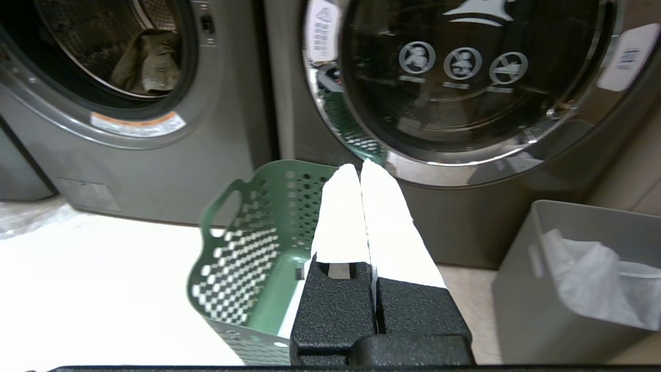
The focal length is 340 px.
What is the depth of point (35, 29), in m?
0.744
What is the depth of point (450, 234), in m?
0.819
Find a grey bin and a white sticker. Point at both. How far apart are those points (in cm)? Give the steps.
Grey bin: at (547, 335), depth: about 57.8 cm
White sticker: at (322, 25), depth: about 54.0 cm
Difference across the image: about 65.2 cm
Depth difference = 57.8 - 54.0 = 3.8 cm
Total distance = sqrt(difference across the image^2 + depth difference^2) = sqrt(65.2^2 + 3.8^2) = 65.3 cm
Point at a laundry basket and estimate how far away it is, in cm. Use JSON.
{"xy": [241, 279], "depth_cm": 72.6}
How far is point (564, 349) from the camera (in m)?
0.586
